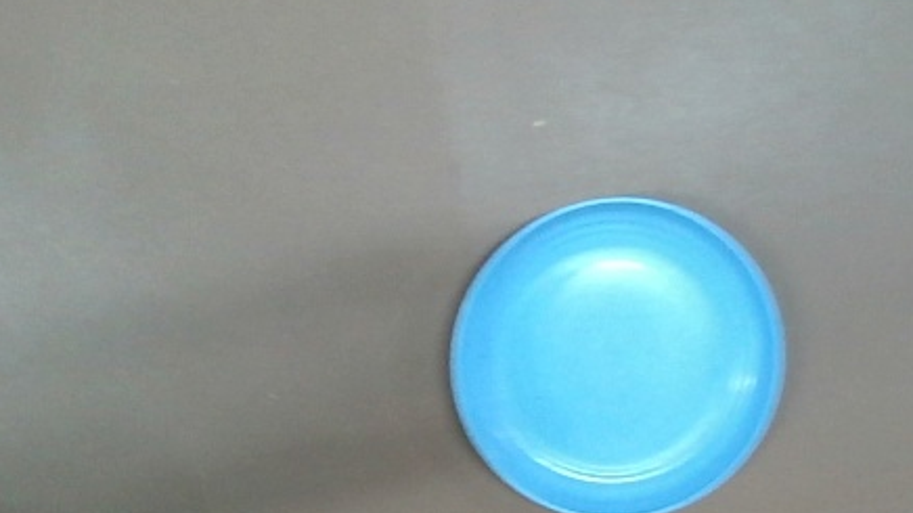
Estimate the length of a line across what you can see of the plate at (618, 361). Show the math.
Physical size ≈ 20.1 cm
Edges: (451, 359), (786, 359)
Size in the image = 786 - 451 = 335 px
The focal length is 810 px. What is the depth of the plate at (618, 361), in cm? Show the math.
Distance = focal length · physical size / size in the image = 810 · 20.1 / 335 = 48.6 cm
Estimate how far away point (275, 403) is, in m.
0.50
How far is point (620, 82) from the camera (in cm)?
47.6
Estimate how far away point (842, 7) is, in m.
0.48
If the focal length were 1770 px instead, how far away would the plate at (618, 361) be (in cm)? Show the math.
Distance = focal length · physical size / size in the image = 1770 · 20.1 / 335 = 106.2 cm
